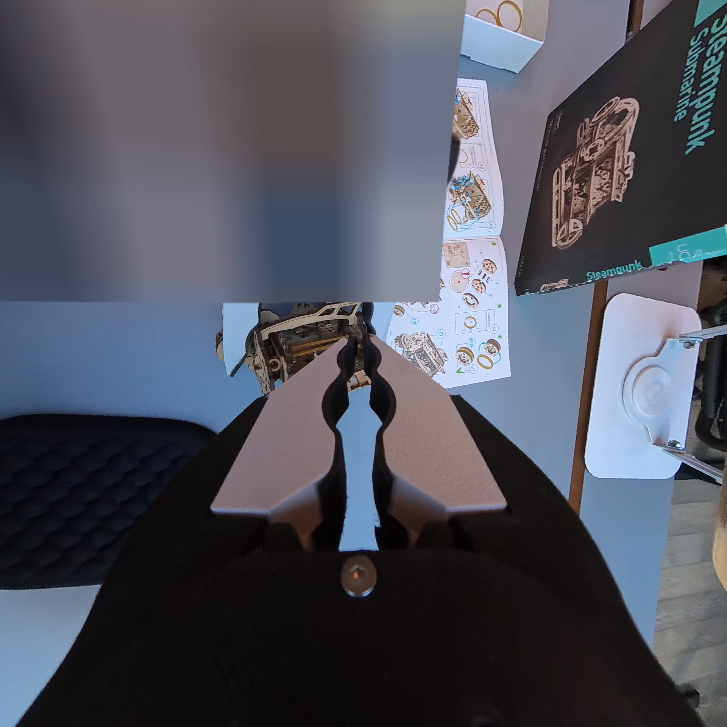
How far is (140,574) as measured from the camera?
54 mm

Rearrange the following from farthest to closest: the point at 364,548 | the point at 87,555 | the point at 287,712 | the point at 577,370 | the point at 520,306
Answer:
the point at 577,370
the point at 520,306
the point at 364,548
the point at 87,555
the point at 287,712

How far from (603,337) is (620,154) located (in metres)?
0.202

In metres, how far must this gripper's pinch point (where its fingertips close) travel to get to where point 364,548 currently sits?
0.251

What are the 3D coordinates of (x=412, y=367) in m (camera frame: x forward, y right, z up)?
(0.110, 0.017, -0.001)

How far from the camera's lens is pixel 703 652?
1.643 m

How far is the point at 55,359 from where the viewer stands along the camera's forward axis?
0.233 metres

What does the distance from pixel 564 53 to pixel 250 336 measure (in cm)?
45.5

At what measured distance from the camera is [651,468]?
0.398 meters

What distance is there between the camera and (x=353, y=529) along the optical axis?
0.302 m

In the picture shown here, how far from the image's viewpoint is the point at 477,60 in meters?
0.305

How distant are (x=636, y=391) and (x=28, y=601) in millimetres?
627

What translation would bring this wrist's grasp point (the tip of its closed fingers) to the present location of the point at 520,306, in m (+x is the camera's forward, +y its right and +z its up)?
(0.184, 0.175, 0.050)

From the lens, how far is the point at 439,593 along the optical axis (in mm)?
48

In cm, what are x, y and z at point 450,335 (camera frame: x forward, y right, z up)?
(31.6, 9.1, 2.9)

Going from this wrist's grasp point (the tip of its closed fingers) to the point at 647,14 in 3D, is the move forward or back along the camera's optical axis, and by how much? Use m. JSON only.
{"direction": "forward", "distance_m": 0.205}

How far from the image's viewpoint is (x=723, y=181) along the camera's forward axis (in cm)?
17.4

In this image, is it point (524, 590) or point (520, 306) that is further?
point (520, 306)

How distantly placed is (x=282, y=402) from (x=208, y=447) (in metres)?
0.023

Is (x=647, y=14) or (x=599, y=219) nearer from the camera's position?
(x=599, y=219)

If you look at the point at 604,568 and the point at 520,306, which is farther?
the point at 520,306

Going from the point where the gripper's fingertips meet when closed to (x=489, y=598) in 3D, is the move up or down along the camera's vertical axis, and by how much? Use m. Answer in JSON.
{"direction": "down", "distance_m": 0.050}

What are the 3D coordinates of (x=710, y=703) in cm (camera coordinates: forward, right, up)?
(169.1, 192.4, -188.4)

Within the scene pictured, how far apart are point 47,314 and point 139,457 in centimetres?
12.8

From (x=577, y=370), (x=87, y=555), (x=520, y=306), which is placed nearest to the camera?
(x=87, y=555)

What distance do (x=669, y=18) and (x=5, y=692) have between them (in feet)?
2.319

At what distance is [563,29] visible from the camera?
0.330 metres
